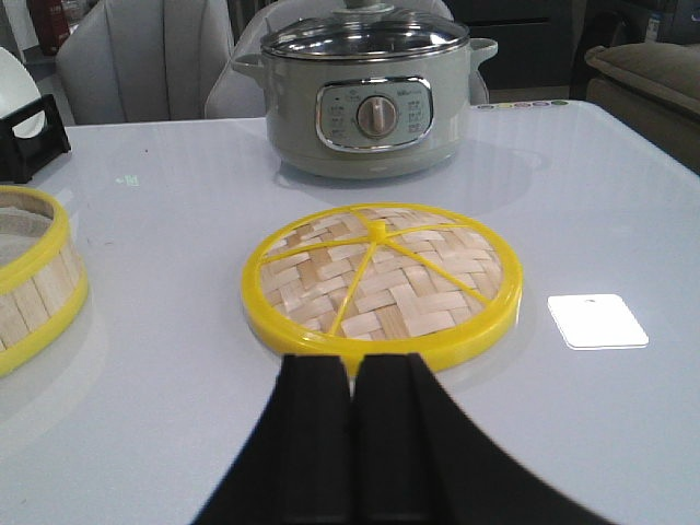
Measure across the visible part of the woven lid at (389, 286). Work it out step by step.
Actual size: about 20.7 cm
Edges: (243, 294), (520, 280)
Apparent size = sqrt((520 - 243)^2 + (294 - 280)^2) = 277 px
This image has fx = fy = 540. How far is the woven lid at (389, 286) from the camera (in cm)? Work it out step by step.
Depth = focal length * actual size / apparent size = 540 * 20.7 / 277 = 40.4 cm
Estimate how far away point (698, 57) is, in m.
1.261
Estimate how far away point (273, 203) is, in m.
0.580
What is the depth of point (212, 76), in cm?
133.4
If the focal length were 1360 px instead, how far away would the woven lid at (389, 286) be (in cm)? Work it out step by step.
Depth = focal length * actual size / apparent size = 1360 * 20.7 / 277 = 101.6 cm
